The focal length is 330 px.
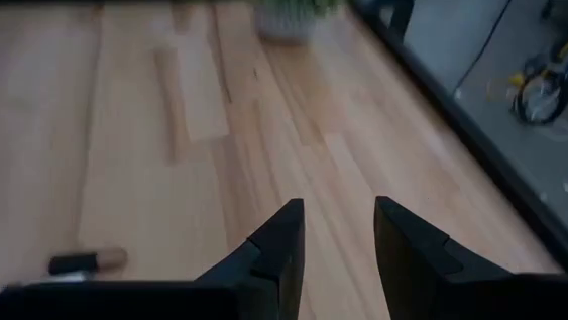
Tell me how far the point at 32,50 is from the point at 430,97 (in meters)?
0.495

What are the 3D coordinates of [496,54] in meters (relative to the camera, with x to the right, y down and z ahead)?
(1.438, -0.716, 2.125)

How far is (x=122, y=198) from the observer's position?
29.2cm

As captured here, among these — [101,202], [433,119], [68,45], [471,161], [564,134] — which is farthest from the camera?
[564,134]

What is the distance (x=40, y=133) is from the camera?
0.332 metres

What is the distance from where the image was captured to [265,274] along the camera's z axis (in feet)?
0.200

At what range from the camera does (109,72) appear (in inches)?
15.74

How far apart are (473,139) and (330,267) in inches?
8.77

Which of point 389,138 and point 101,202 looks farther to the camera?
point 389,138

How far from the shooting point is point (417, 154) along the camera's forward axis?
351 mm

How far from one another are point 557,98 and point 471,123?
1802 millimetres

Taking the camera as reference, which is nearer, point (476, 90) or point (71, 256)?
point (71, 256)

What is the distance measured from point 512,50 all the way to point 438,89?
233.9 cm

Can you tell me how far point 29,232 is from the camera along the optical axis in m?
0.267

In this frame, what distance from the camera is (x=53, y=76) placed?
38.7 centimetres

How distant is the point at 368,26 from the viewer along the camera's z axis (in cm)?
51.6

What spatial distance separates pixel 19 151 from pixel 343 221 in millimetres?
305

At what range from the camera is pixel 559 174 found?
1467 mm

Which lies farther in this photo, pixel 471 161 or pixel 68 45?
pixel 68 45

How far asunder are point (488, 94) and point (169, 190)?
2.039 m

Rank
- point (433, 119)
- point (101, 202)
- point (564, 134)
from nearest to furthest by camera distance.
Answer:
point (101, 202), point (433, 119), point (564, 134)

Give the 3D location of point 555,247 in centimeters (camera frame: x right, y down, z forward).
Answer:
(24.4, 7.9, 28.1)

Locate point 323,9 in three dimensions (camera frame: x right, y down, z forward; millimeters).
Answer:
(49, -187, 405)
